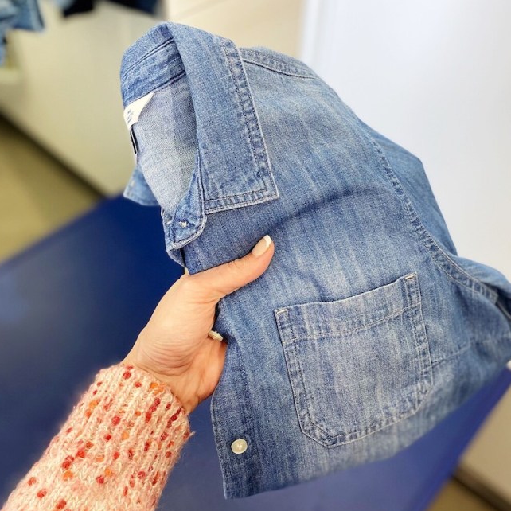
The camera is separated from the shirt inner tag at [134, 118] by 20.0 inches.
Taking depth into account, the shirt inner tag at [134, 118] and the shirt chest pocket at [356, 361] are 9.8 inches apart.
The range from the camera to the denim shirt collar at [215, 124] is 19.4 inches.
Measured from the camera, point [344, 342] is 21.7 inches away.
